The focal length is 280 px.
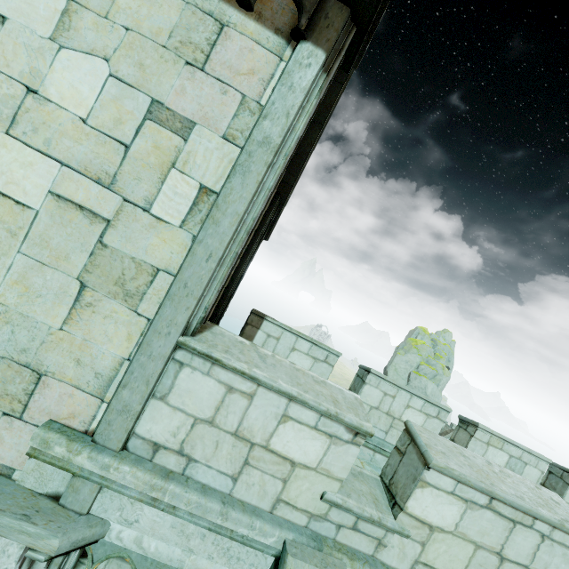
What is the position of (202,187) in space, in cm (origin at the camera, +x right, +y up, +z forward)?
(-78, 92, 269)

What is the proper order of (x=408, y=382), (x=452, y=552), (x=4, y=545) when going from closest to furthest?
1. (x=4, y=545)
2. (x=452, y=552)
3. (x=408, y=382)

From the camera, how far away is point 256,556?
114 inches

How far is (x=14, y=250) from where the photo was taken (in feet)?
8.44

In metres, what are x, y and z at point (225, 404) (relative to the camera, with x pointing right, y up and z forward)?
(-0.58, -1.18, 2.81)

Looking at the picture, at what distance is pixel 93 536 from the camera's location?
8.59ft

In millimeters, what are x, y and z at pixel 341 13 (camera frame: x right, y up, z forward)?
(535, 2528, 2656)

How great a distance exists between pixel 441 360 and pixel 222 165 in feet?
173

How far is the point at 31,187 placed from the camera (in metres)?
2.56

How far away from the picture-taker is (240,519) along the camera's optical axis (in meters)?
2.71

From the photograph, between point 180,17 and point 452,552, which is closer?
point 180,17

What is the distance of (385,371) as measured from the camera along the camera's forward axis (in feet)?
146

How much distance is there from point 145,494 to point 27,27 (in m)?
4.34

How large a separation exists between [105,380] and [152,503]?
1.24m

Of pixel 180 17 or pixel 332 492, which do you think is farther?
pixel 332 492

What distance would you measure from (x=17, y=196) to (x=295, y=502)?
3955 mm

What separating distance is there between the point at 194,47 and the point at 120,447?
3.78 m

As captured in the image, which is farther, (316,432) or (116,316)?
(316,432)

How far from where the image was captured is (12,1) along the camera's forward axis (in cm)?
247

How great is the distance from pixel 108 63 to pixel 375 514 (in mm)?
5108

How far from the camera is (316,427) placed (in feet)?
9.54

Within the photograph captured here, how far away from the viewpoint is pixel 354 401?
3.29 m

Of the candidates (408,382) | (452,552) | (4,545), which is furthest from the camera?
(408,382)
